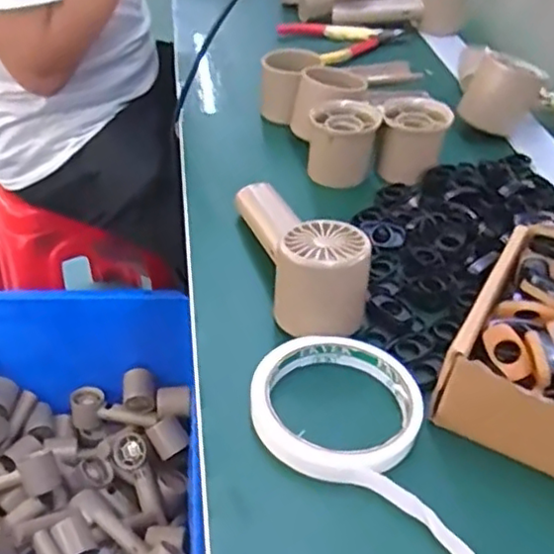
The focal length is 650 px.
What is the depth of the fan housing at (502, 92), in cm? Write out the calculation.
Opposite edges: (461, 53), (547, 83)
Physical size: about 8.4 cm
Size in the image = sqrt((547 - 461)^2 + (83 - 53)^2) = 91 px
Depth = focal length * physical size / size in the image = 650 * 8.4 / 91 = 60.0 cm
